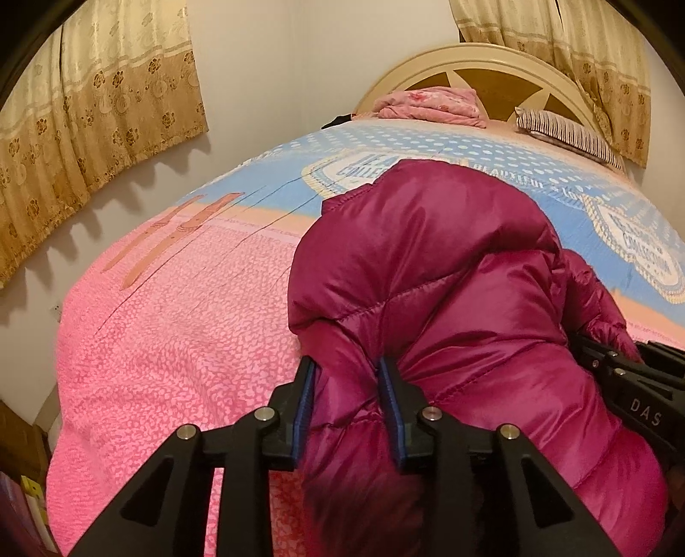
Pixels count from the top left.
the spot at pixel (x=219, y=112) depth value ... 1142 mm
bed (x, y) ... (x=171, y=326)
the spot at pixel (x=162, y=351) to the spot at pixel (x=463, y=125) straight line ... 1340 mm
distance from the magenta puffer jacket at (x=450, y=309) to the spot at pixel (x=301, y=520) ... 127 mm
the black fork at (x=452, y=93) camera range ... not in view
